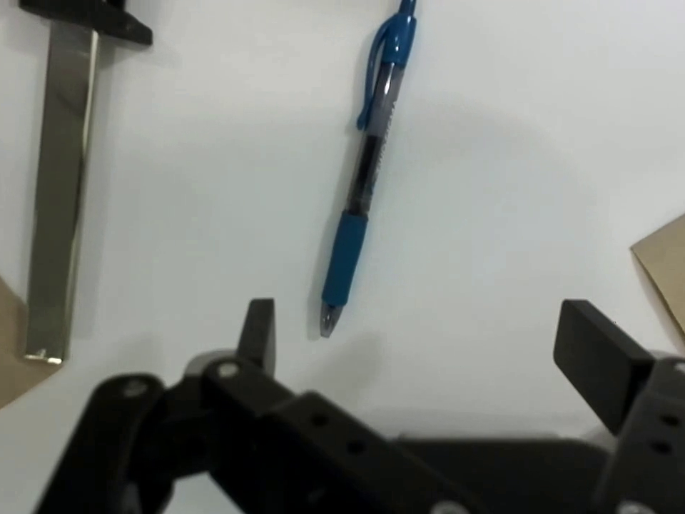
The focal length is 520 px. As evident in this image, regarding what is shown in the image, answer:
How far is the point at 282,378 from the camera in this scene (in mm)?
225

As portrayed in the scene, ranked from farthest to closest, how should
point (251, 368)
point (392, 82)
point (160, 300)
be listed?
point (160, 300), point (392, 82), point (251, 368)

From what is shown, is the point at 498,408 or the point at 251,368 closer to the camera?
the point at 251,368

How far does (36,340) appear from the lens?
0.203 metres

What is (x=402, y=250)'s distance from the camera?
0.217 m

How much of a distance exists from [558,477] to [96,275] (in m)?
0.186

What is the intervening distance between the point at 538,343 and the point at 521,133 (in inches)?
3.50

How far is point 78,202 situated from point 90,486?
142 millimetres

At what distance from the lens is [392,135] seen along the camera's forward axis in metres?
0.207

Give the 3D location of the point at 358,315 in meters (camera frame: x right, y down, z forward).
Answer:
(0.007, 0.025, 0.222)

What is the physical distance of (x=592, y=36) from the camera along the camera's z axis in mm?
205

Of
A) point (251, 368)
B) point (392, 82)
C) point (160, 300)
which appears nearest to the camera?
point (251, 368)

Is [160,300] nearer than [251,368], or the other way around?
[251,368]

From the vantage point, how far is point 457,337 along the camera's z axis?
0.226m

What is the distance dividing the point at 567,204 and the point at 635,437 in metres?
0.144

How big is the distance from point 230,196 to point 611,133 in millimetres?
152

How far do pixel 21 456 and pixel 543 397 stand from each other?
232 mm

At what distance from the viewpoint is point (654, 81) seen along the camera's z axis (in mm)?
209

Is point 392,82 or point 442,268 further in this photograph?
point 442,268

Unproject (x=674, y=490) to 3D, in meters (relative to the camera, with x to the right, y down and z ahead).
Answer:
(0.046, 0.032, 0.075)

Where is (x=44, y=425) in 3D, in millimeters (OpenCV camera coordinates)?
(-130, 74, 223)

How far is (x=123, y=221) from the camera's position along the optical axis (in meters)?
0.207

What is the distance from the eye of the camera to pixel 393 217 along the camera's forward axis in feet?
0.702
